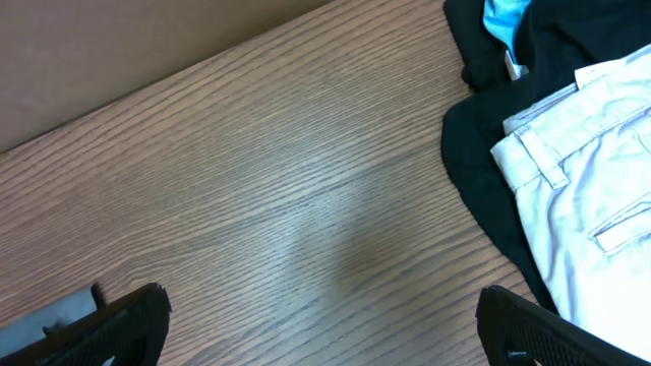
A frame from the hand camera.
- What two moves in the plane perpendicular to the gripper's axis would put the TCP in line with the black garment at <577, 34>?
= right: 20.7 cm, up: 7.0 cm
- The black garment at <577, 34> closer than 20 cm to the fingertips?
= no
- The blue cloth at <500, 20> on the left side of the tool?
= no
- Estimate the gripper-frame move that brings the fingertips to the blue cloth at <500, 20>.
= right: 15.4 cm, up: 8.1 cm, forward: 24.6 cm
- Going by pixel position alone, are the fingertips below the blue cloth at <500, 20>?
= yes
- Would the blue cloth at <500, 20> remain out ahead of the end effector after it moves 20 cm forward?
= yes
